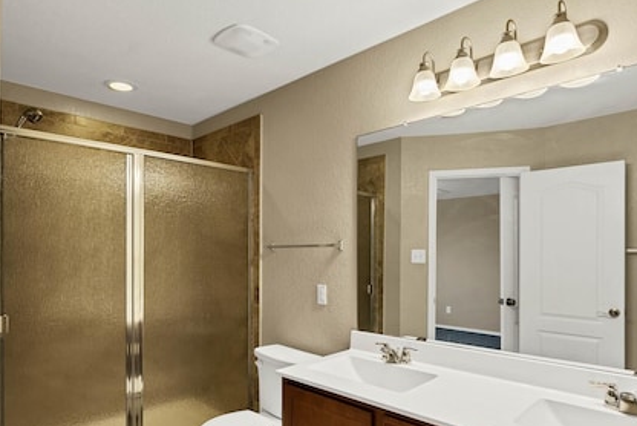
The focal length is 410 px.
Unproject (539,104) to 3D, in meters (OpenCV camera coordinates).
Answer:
(0.85, -0.41, 1.65)

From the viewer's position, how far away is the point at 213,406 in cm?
264

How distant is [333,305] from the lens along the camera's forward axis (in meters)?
2.29

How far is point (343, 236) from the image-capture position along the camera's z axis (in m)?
2.27

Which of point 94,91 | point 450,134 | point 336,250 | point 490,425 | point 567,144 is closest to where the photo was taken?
point 490,425

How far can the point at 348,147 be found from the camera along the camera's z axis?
2.29m

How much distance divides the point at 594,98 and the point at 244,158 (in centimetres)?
211

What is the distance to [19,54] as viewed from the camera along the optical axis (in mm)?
2253

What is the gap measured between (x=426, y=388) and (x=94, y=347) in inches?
68.2

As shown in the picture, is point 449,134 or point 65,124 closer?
point 449,134

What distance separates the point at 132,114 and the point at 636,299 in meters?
3.21

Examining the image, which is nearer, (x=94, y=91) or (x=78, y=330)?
(x=78, y=330)

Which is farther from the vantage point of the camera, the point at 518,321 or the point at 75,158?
the point at 75,158

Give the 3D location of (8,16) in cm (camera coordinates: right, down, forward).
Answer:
(-138, -87, 190)

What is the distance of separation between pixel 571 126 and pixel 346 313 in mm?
1337

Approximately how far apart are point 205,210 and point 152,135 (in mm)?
1033

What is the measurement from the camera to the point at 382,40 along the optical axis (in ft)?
7.08

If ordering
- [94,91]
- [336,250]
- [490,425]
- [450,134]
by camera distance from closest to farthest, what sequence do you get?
[490,425] → [450,134] → [336,250] → [94,91]

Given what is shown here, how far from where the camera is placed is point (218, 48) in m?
2.21

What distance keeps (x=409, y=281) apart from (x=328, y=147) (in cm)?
89

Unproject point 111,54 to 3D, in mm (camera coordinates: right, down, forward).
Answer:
(-1110, -835, 2269)

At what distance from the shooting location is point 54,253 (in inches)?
79.9

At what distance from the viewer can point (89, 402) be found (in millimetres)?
2113
